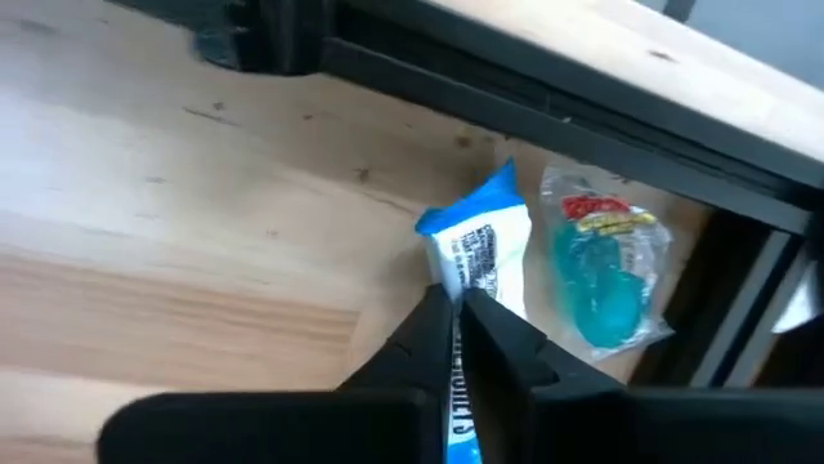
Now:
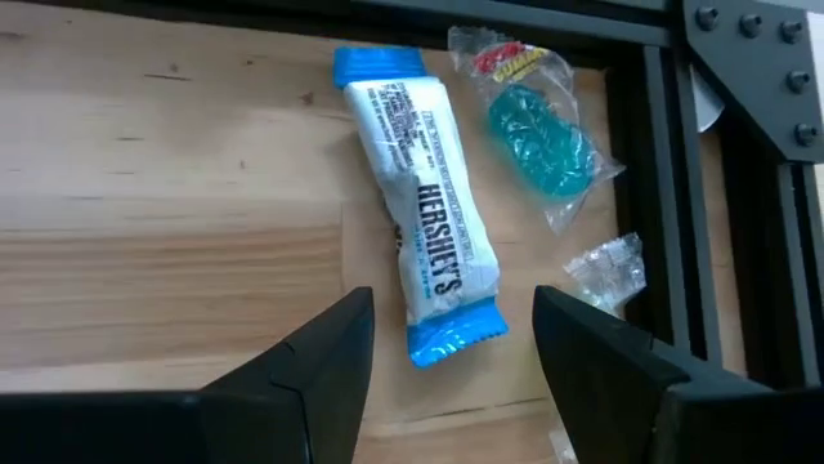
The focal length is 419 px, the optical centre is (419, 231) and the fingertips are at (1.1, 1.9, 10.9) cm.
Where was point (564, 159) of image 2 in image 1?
[614, 310]
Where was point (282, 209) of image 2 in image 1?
[304, 286]
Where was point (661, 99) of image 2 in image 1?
[757, 286]
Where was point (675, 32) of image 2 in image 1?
[820, 222]
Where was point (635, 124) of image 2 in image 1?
[711, 296]
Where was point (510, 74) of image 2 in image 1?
[599, 226]
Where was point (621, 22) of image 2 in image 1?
[759, 195]
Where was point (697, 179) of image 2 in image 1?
[741, 372]
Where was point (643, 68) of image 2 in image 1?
[757, 252]
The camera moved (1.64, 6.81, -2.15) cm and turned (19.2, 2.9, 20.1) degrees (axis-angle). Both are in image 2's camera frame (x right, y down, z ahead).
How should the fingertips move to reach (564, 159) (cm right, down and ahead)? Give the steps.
In image 1: (614, 310)
Lens distortion: small
With the camera's turn undone = (614, 310) rotated by (-19.2, -2.9, -20.1) degrees = (648, 386)
Parallax in y = 386 − 159 = 227 px
Pixels from centre = 386 − 231 = 155 px
Depth = (focal length × move down − pixels from centre × move ahead) ÷ parallax = (419 × 6.81 − 155 × (-2.15)) ÷ 227 = (2853.39 − (-333.25)) ÷ 227 = 3186.64 ÷ 227 = 14.0 cm
Right of the camera = (x − centre x) × depth ÷ focal length = (564 − 419) × 14.0 ÷ 419 = 4.8 cm
Down from the camera = (y − centre y) × depth ÷ focal length = (159 − 231) × 14.0 ÷ 419 = -2.4 cm
From the fingertips = (right, down, depth) − fingertips = (4.8, -2.4, 14.0) − (1.1, 1.9, 10.9) = (3.7, -4.3, 3.1) cm
Is that point where the fingertips would close? no
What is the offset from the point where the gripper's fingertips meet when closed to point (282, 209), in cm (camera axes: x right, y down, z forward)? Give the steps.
In image 1: (304, 286)
Lens distortion: small
With the camera's turn undone = (304, 286) rotated by (-19.2, -2.9, -20.1) degrees = (322, 489)
Parallax in y = 489 − 209 = 280 px
Pixels from centre = 489 − 231 = 258 px
Depth = (focal length × move down − pixels from centre × move ahead) ÷ parallax = (419 × 6.81 − 258 × (-2.15)) ÷ 280 = (2853.39 − (-554.7)) ÷ 280 = 3408.09 ÷ 280 = 12.2 cm
Right of the camera = (x − centre x) × depth ÷ focal length = (282 − 419) × 12.2 ÷ 419 = -4.0 cm
Down from the camera = (y − centre y) × depth ÷ focal length = (209 − 231) × 12.2 ÷ 419 = -0.6 cm
From the fingertips = (right, down, depth) − fingertips = (-4.0, -0.6, 12.2) − (1.1, 1.9, 10.9) = (-5.1, -2.5, 1.3) cm
Is that point where the fingertips would close? no
